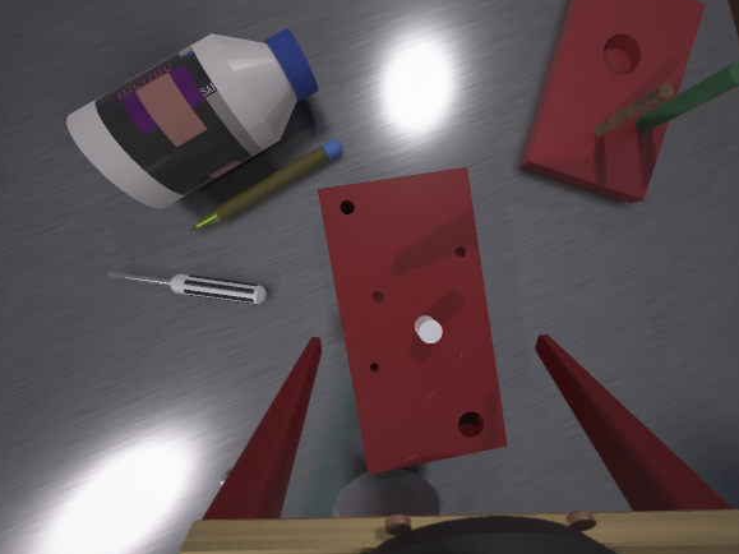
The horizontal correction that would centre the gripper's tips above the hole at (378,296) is 2.7 cm.
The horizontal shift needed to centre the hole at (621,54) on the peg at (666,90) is 5.0 cm.
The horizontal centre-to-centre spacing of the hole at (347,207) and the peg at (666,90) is 17.0 cm.
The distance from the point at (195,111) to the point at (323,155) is 6.7 cm.
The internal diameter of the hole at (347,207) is 0.8 cm.
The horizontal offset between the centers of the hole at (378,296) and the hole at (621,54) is 22.0 cm.
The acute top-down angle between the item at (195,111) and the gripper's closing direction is 31 deg.
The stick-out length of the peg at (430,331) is 1.6 cm.
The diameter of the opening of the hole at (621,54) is 2.6 cm.
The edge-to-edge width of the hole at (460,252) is 0.6 cm.
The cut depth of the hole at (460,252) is 0.4 cm.
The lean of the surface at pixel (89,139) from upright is 87 deg.
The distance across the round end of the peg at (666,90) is 0.7 cm.
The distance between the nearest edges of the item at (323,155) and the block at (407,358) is 2.0 cm.
